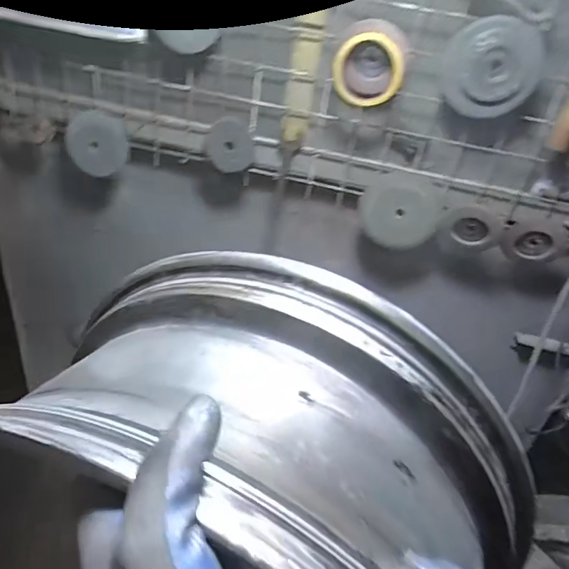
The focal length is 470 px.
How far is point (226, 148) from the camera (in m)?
0.741
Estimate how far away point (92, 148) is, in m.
0.788
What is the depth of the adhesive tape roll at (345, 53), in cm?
65.3
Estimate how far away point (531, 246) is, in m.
0.744
